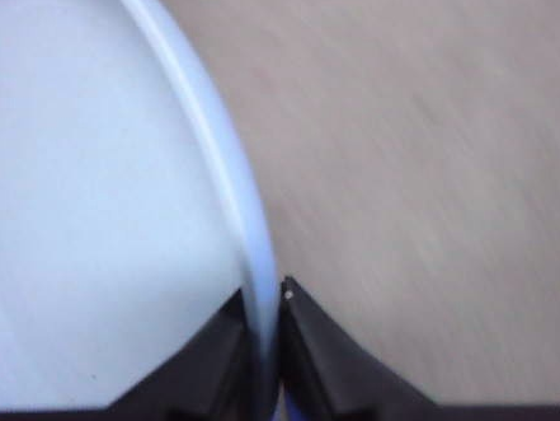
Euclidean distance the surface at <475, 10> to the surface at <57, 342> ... 30.9 cm.
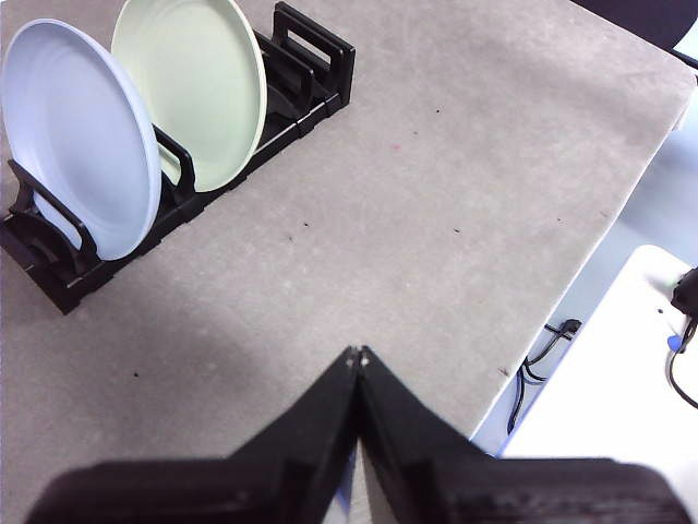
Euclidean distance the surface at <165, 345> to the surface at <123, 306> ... 5.7 cm.
